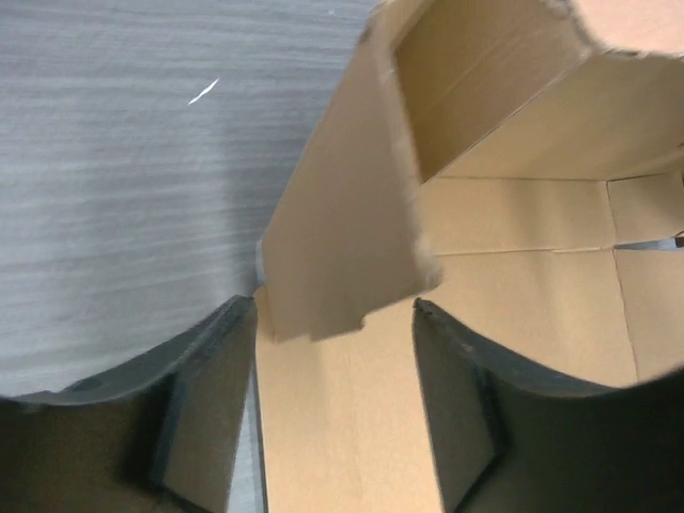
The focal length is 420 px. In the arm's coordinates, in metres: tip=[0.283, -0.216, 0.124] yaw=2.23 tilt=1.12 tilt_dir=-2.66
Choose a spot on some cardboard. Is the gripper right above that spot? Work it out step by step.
Cardboard: pixel (495, 80)
Where the gripper would land: (333, 310)
Offset right in the image ≈ 0.026 m
Offset up in the image ≈ 0.057 m
Image right, in the arm's axes = (cos(yaw), sin(yaw)) = (cos(2.23), sin(2.23)) = (-0.612, 0.790)
Image up, in the arm's axes = (-sin(yaw), cos(yaw)) = (-0.790, -0.612)
Move = offset right * image right + offset up * image up = 0.026 * (-0.612, 0.790) + 0.057 * (-0.790, -0.612) = (-0.061, -0.014) m
Target = tip + move = (0.283, -0.216) + (-0.061, -0.014) = (0.222, -0.230) m
Length of the move = sqrt((-0.061)^2 + (-0.014)^2) = 0.063 m
Lined up (within 0.02 m)? 0.063 >= 0.02, so no
